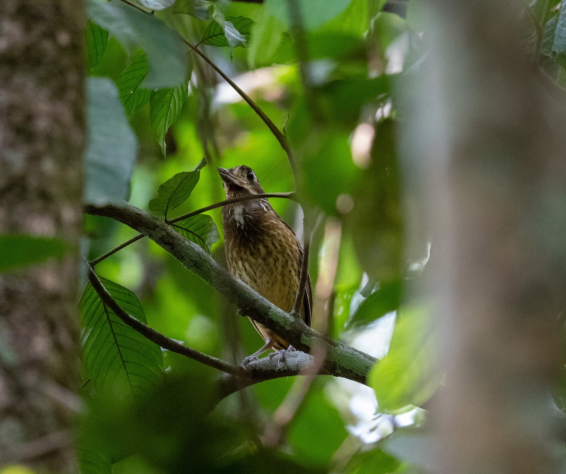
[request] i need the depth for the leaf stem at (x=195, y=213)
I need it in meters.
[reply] About 1.028 m from the camera.
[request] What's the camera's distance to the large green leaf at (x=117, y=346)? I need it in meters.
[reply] I'd estimate 0.984 m.
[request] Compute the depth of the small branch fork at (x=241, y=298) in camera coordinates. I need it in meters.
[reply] It's roughly 1.011 m from the lens.
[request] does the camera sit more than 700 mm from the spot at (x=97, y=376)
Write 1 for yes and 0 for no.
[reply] 1
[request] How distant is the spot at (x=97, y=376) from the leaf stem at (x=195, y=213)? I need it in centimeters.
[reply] Looks like 19.1 cm.
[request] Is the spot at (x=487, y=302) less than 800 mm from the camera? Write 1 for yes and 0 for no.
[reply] 1
